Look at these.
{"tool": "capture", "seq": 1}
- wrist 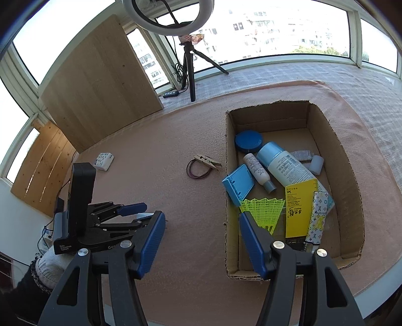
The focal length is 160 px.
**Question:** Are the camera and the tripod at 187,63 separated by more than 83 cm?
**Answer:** No.

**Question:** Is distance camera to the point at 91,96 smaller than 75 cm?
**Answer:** Yes.

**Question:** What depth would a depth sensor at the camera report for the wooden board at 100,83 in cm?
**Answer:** About 39.3 cm.

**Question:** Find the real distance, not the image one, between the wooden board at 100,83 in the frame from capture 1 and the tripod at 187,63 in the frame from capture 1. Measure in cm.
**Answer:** About 31.6 cm.

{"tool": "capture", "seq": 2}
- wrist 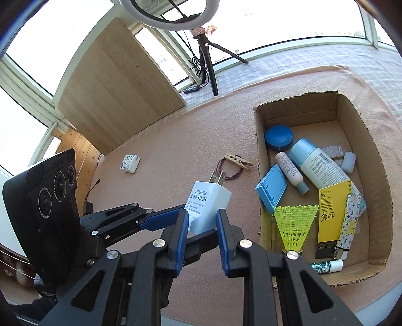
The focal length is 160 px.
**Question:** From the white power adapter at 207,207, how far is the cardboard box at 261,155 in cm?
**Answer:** About 12.0 cm.

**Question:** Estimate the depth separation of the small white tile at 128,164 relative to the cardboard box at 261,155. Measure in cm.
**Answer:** About 24.6 cm.

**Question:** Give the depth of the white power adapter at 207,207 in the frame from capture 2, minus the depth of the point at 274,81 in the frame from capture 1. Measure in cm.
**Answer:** -25.5 cm.

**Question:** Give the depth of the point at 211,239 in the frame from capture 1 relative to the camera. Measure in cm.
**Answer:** About 22.1 cm.

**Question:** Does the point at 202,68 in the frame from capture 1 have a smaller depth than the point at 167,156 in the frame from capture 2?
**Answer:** No.

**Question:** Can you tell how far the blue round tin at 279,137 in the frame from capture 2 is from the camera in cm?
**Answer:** About 22.8 cm.

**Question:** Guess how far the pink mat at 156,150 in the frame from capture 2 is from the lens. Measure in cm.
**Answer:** About 44.6 cm.

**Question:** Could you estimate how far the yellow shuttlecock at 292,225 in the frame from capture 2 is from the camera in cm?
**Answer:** About 14.9 cm.

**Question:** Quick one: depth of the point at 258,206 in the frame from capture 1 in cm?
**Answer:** About 16.8 cm.

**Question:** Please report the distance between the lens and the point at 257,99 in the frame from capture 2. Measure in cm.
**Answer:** About 32.2 cm.

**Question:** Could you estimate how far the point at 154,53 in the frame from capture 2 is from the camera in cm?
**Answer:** About 43.2 cm.

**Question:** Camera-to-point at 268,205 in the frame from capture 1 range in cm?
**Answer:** About 16.5 cm.

